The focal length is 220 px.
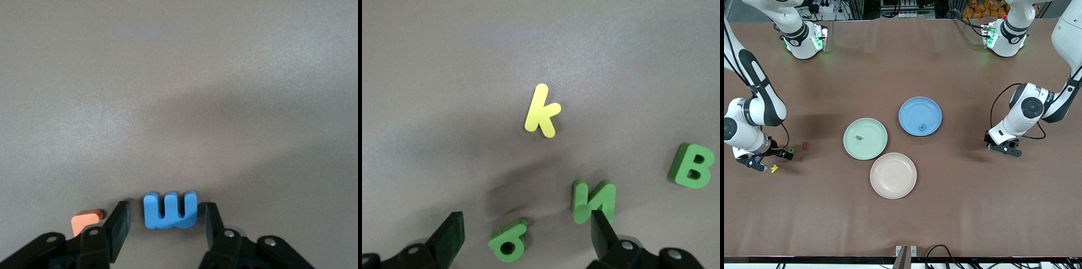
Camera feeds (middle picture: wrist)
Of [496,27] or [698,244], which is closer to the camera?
[496,27]

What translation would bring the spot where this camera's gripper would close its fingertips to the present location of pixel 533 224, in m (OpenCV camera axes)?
(0.005, 0.009, 0.003)

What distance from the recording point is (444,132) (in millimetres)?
156

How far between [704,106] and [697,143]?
0.091 feet

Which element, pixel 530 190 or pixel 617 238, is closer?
pixel 617 238

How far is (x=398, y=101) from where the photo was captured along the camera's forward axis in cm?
15.2

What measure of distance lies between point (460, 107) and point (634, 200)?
0.15m

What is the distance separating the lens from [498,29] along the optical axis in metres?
0.15

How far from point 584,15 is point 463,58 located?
0.09 meters

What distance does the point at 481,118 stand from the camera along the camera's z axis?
15.5cm

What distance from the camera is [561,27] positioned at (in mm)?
147

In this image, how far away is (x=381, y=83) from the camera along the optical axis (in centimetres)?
15.0

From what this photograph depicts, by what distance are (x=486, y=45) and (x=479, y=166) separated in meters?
0.09

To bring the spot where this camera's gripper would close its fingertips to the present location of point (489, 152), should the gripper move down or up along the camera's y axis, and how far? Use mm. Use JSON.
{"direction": "up", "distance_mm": 48}

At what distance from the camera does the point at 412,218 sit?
0.17 metres

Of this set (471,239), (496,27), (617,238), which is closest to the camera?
(617,238)

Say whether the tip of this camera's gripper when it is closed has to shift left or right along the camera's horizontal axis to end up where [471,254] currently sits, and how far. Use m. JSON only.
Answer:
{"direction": "left", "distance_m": 0.045}

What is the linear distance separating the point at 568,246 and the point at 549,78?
13.0 centimetres

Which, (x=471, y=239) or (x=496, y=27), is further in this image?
(x=471, y=239)

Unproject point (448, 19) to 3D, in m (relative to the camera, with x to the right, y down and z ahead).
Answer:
(-0.063, -0.078, 0.145)

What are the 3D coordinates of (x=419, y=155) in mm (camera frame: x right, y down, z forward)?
(-90, 14, 158)

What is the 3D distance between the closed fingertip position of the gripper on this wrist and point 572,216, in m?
0.03

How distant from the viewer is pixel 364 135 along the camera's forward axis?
15.5 cm

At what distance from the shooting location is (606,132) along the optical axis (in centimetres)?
15.8

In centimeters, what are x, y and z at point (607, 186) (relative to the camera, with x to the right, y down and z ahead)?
(4.7, 3.6, 15.5)

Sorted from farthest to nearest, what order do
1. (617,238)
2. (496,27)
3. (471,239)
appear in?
1. (471,239)
2. (496,27)
3. (617,238)

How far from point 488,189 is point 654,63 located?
0.15 metres
